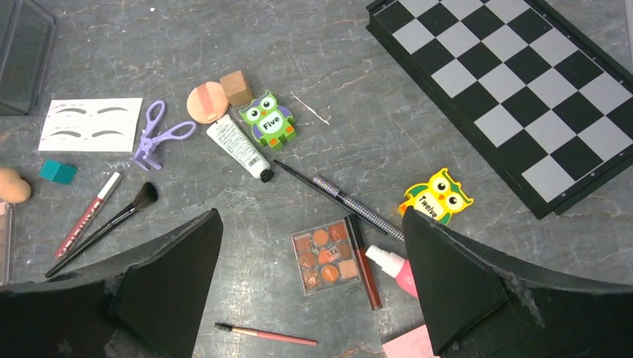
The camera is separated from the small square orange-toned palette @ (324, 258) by 14 in.
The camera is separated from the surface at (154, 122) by 17 in.
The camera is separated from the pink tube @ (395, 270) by 13 in.
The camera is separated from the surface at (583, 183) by 12 in.
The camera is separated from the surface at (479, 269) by 3 in.
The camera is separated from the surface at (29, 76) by 19 in.
